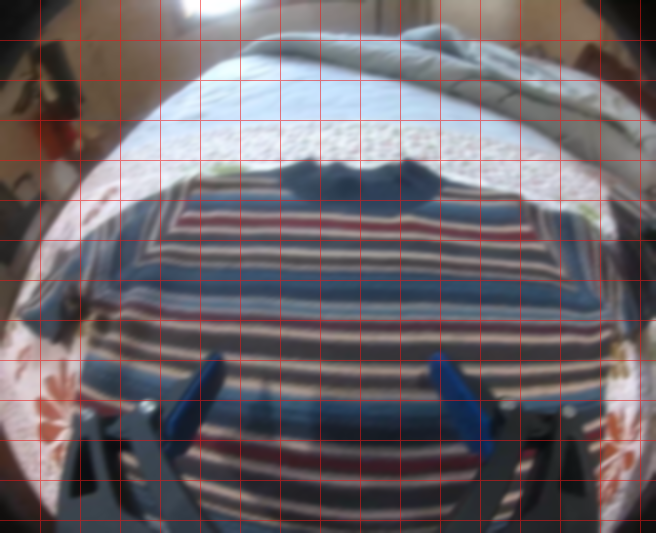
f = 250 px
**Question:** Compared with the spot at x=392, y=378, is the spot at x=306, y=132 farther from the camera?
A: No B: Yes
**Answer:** B

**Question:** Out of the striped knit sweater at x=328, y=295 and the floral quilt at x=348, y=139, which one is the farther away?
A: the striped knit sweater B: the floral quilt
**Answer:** B

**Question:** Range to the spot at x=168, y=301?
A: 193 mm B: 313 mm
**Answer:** A

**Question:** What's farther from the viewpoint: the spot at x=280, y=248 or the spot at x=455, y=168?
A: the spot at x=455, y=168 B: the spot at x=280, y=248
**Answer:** A

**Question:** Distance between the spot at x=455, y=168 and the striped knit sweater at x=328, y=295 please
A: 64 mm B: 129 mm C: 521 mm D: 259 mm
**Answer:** D

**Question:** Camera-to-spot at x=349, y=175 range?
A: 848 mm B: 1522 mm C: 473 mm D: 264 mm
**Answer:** D

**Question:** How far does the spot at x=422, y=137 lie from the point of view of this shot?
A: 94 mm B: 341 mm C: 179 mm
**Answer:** B

